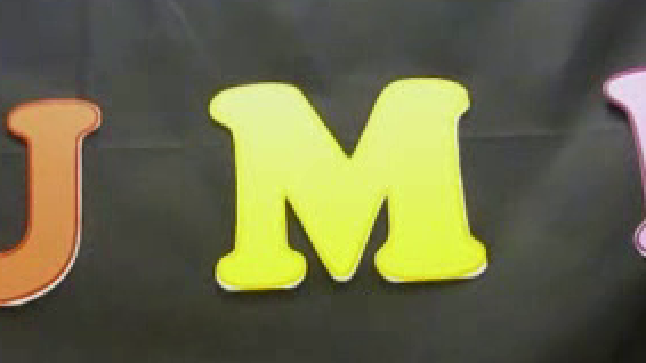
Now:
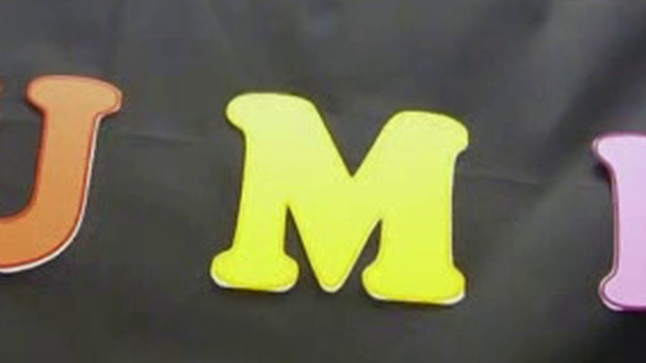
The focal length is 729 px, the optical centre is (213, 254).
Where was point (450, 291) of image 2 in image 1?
[472, 263]
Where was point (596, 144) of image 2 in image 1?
[607, 86]
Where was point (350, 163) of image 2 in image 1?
[346, 144]
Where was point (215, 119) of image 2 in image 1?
[200, 120]
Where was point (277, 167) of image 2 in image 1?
[270, 160]
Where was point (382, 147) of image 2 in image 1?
[377, 122]
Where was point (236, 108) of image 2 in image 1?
[219, 105]
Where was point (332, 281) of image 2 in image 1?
[343, 270]
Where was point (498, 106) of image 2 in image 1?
[497, 59]
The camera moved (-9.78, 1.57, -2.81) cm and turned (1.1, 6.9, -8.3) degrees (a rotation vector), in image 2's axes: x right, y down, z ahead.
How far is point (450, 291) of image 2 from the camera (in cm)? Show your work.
In image 1: (472, 263)
Lens distortion: too large to triangulate
Depth ≈ 88.8 cm
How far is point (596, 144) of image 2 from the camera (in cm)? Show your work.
In image 1: (607, 86)
Lens distortion: too large to triangulate
Depth ≈ 90.6 cm
